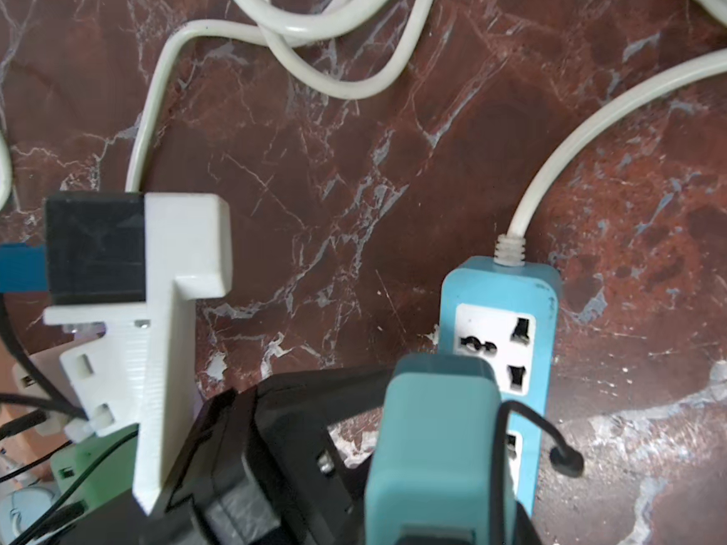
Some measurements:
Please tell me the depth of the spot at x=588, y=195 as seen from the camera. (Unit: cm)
17.2 centimeters
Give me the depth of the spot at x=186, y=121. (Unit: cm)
27.4 centimeters
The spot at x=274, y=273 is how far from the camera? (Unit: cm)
26.2 centimeters
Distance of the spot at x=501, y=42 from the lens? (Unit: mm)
180 millimeters
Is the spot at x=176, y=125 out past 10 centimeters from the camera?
yes
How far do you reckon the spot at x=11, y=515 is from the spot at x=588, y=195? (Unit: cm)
43.1 centimeters
